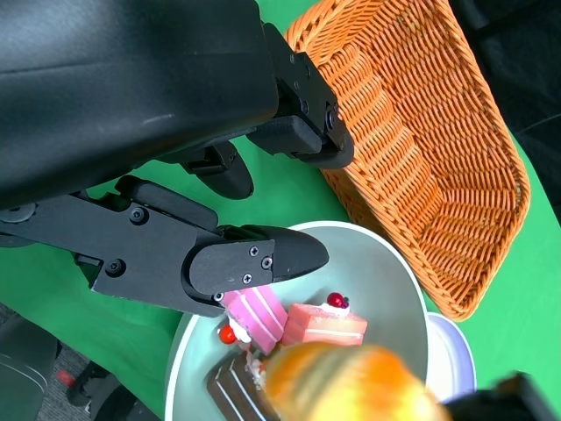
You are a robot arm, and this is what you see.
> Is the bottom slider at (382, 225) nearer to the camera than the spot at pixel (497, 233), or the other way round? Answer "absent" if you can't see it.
absent
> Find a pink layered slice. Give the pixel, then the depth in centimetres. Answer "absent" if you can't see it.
(253, 316), 25.1 centimetres
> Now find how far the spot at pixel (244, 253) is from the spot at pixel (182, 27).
That's roughly 7.6 centimetres.
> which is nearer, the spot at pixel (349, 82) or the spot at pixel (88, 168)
The spot at pixel (88, 168) is closer to the camera.
